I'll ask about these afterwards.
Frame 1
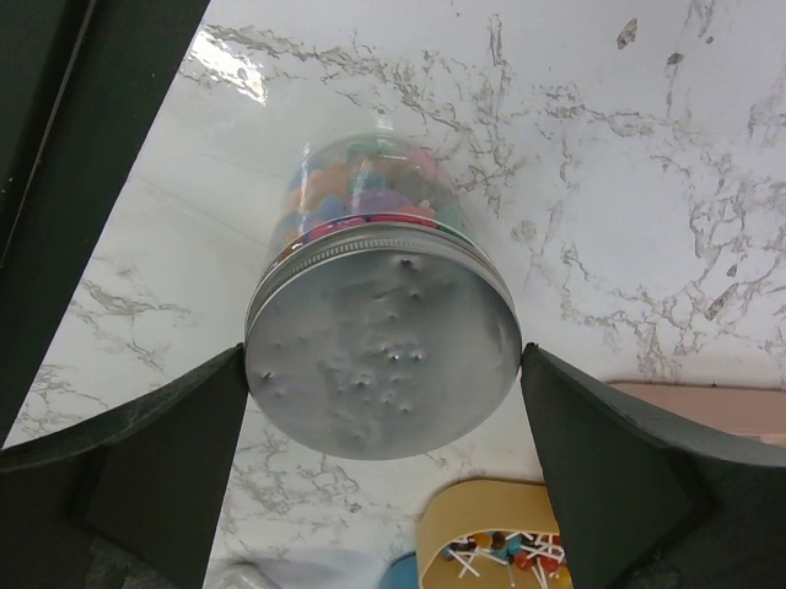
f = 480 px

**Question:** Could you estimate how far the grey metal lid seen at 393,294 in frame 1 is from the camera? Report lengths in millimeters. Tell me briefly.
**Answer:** Somewhere near 129 mm.

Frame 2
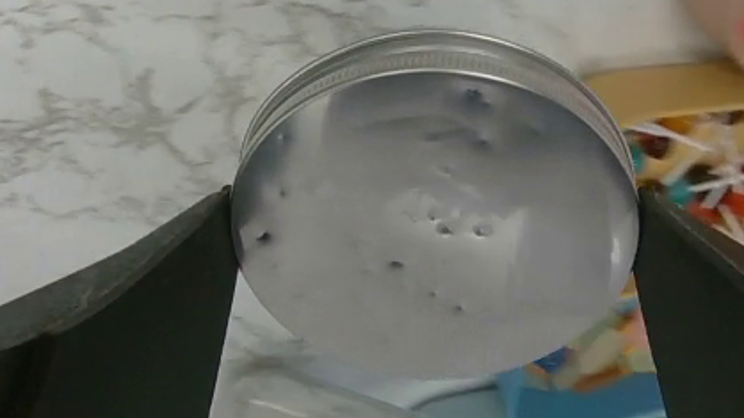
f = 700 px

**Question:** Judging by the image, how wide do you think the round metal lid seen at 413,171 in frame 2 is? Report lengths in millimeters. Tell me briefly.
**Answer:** It's about 81 mm across.

